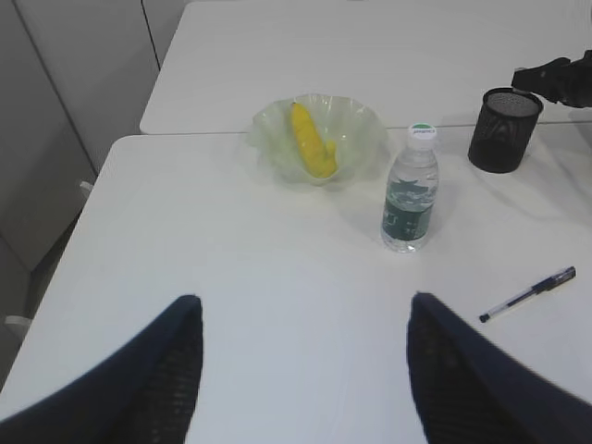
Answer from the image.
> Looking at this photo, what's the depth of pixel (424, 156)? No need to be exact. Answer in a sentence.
It's about 20 inches away.
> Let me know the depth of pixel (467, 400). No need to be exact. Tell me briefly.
Around 3 inches.
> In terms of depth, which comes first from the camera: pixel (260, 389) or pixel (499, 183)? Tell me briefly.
Pixel (260, 389).
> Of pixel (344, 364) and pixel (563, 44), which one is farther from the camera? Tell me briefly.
Farther: pixel (563, 44)
